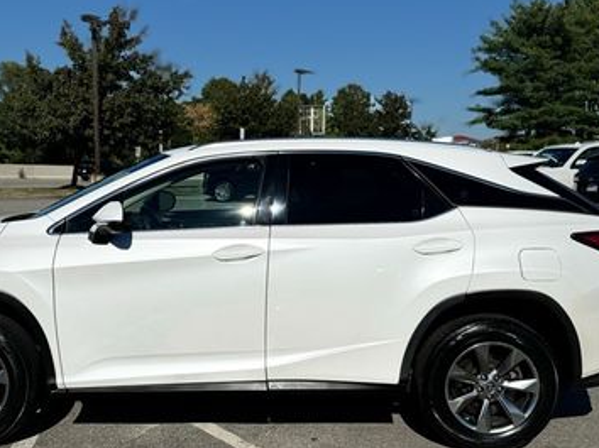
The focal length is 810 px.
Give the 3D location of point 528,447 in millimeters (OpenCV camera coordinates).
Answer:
(1296, 1266, 4568)

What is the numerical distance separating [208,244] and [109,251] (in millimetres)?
533

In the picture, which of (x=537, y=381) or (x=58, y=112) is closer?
(x=537, y=381)

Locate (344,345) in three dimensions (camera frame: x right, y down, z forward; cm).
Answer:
(24, 66, 432)

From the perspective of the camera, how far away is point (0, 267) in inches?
165

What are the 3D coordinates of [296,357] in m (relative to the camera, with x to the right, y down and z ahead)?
(-0.01, 0.72, 4.32)

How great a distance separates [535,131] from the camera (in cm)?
4138

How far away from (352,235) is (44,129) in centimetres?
3088

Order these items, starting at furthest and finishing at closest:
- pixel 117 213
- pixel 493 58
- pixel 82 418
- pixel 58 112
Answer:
pixel 493 58 → pixel 58 112 → pixel 82 418 → pixel 117 213

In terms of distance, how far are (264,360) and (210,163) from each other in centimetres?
114

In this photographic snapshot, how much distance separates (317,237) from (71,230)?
132cm

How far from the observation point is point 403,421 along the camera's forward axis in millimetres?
4930

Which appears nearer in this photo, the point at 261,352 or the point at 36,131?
the point at 261,352

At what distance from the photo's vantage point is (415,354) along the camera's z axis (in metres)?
4.39

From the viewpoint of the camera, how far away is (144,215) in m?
4.42

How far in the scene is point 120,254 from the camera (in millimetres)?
4246

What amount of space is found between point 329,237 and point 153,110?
30.9m

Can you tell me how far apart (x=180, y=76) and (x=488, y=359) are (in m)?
32.4

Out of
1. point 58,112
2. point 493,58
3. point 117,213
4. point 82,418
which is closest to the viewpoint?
point 117,213

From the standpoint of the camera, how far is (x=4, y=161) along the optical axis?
3010 inches

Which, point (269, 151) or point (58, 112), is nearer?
point (269, 151)

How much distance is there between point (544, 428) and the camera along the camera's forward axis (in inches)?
185

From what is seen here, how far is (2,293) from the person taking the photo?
4.20 meters
